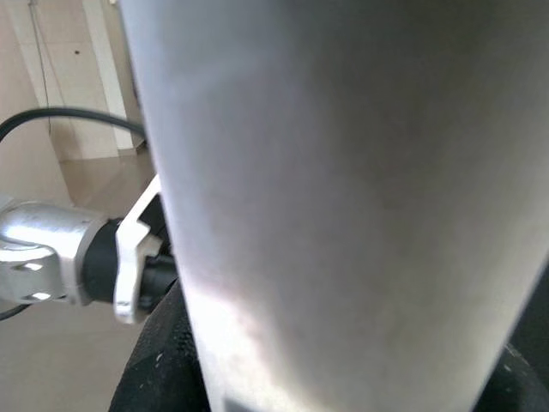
What is the true 3D distance from the surface at (206,305) to the leg at (342,206)? 31 millimetres
Say the depth of the surface at (214,254). 54 millimetres
How far does the surface at (214,254) sit from the surface at (377,299)? 26 millimetres
